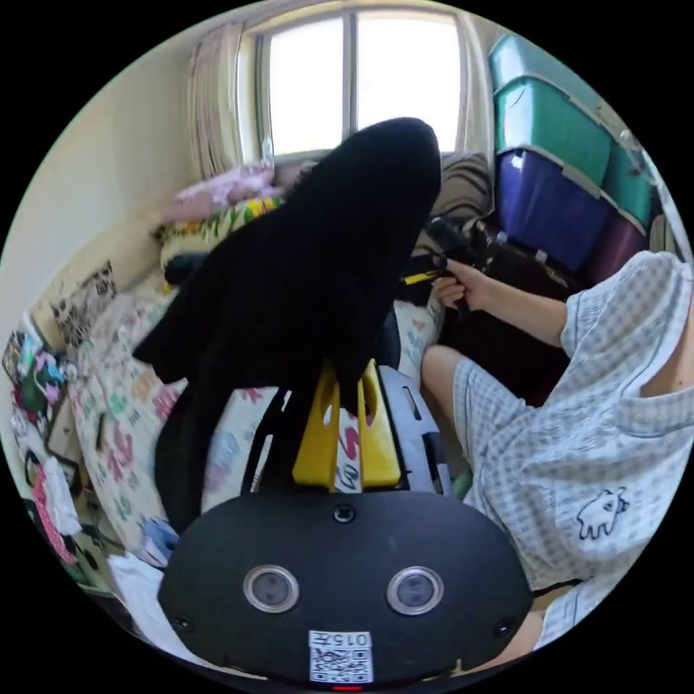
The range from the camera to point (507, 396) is 36.0cm.
